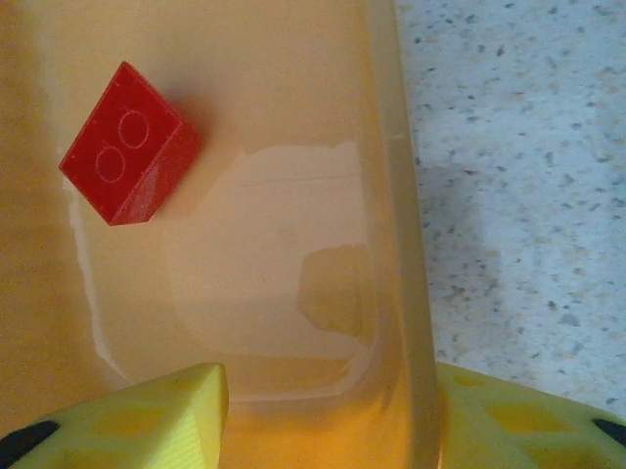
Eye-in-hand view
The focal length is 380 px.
Q: So how far away from us is the spot at (216, 149) in this picture?
A: 150 millimeters or so.
Q: How far is the spot at (314, 277) from where the picture was taken?
A: About 145 millimeters from the camera.
Q: The spot at (380, 368) — depth?
A: The depth is 141 millimeters.
Q: The spot at (101, 243) is how far from the spot at (491, 259)?
A: 160 millimeters
Q: If I'm looking through this camera, how far away is the spot at (254, 190)?
A: Roughly 148 millimeters from the viewpoint.
